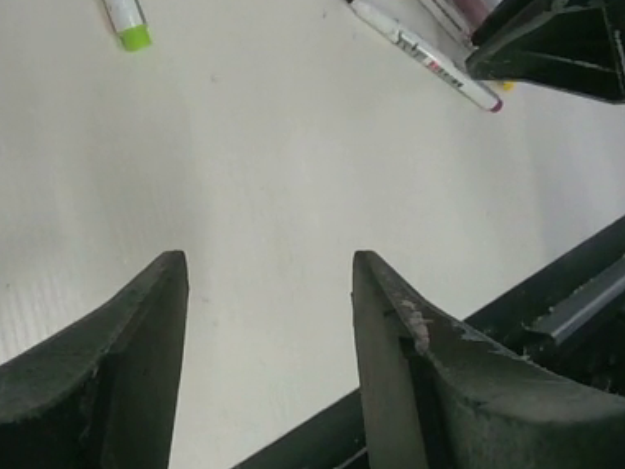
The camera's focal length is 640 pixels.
How far from the camera would you say pixel 591,325 is? Answer in mm.
Around 464 mm
Tell me how far into the scene pixel 460,396 sits, measured from the camera. Answer in mm.
Around 71 mm
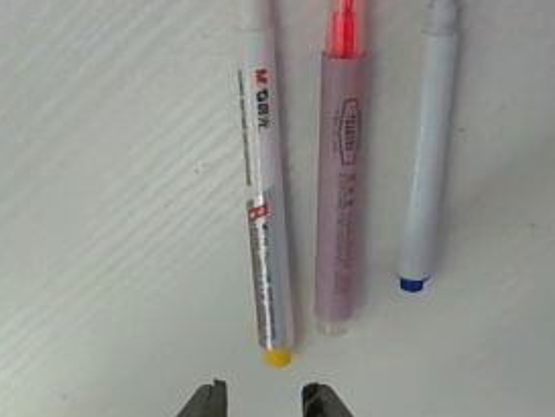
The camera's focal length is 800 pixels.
How far from the camera would you say pixel 305,135 is? Answer in mm.
Around 214 mm
Tell me how far into the scene pixel 352,373 sits, measured from the camera. Answer in mm.
Around 244 mm
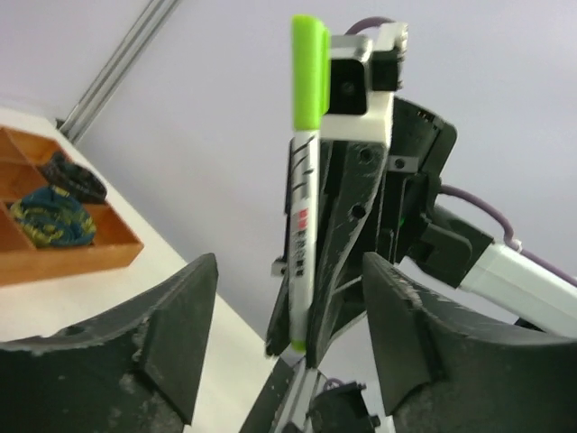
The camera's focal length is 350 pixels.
How far from the camera would you say pixel 65,14 is? Answer in mm.
Around 620 mm
Tell me how far into the scene pixel 370,256 sits, measured from the camera. Answer in mm.
Around 137 mm
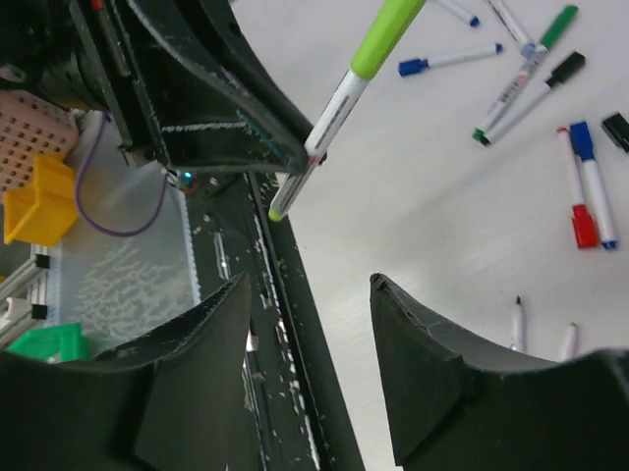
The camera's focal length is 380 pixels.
How far from the camera would you say pixel 257,399 is? Answer in mm.
Around 412 mm
Tell me how far into the scene pixel 390,94 sits, measured from the camera. Answer in mm.
Around 430 mm
